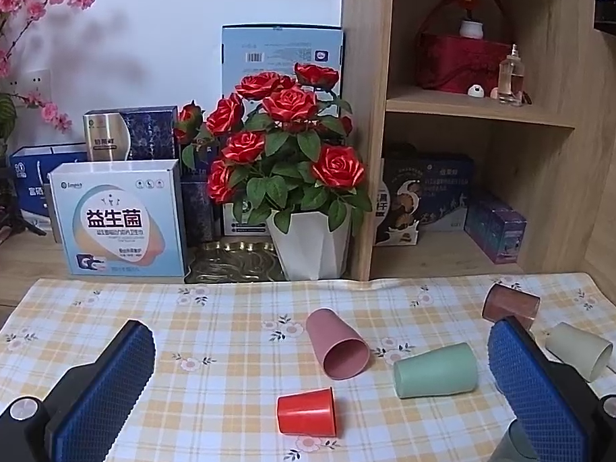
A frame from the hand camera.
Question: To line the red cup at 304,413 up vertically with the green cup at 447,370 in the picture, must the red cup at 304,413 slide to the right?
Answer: Yes

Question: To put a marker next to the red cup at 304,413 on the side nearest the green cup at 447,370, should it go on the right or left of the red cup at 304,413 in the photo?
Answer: Right

